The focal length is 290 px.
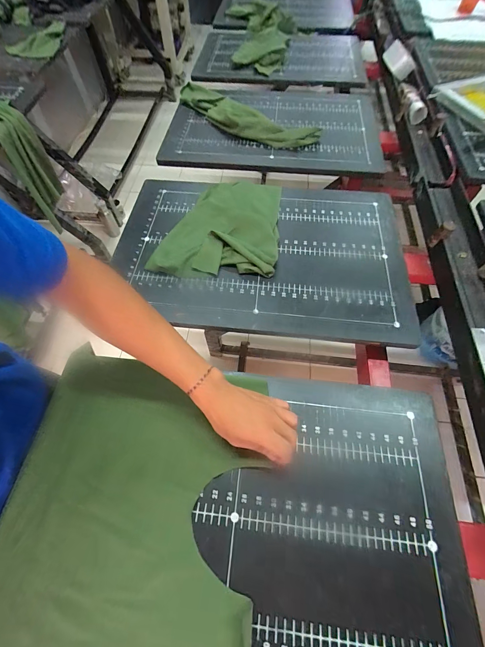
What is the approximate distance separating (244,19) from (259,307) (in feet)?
4.40

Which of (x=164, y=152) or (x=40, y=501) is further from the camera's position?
(x=164, y=152)

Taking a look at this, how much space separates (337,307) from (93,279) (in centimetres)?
40.0

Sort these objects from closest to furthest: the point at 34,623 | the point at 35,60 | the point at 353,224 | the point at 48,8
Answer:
the point at 34,623 < the point at 353,224 < the point at 35,60 < the point at 48,8

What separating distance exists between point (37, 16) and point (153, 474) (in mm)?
1756

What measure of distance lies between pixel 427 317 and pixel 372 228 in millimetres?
830

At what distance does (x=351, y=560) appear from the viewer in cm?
36.3

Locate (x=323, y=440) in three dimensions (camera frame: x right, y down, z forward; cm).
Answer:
(11.9, 17.2, 43.0)

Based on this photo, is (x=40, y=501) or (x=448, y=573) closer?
(x=448, y=573)

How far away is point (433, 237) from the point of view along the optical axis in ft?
1.88

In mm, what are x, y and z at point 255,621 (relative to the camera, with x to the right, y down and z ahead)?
(15, 342, 336)

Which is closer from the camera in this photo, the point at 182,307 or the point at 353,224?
the point at 182,307

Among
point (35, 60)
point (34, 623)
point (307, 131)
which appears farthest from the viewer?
point (35, 60)

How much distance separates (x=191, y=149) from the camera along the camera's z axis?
0.77m

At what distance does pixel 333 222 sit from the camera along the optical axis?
638 mm

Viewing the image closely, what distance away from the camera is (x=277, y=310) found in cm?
53.1

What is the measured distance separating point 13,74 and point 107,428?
1284 mm

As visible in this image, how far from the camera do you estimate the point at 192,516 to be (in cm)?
38.7

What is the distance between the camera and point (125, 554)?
37.4cm

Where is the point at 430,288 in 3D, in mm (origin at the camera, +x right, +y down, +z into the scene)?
(871, -163, 1350)

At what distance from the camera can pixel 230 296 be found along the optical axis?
1.797 ft

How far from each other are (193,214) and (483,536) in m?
0.72

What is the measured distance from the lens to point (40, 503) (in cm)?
39.9
